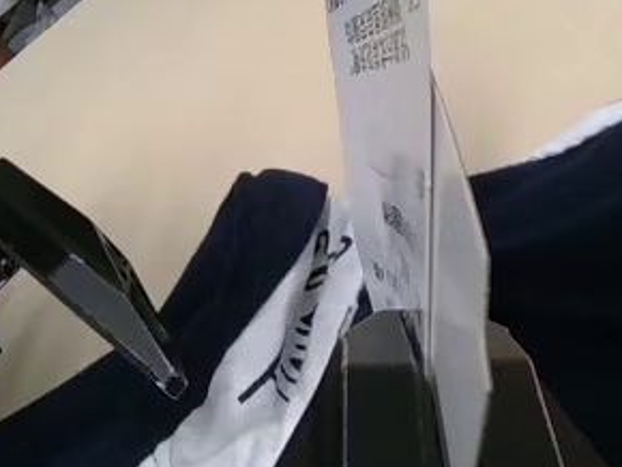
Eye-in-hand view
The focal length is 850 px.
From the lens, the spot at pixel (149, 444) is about 7.9 inches away.
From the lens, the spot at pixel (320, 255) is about 8.3 inches away.
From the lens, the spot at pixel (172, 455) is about 7.6 inches away.
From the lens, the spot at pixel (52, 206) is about 7.5 inches away.
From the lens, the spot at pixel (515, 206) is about 7.3 inches away.
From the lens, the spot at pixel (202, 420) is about 7.7 inches away.
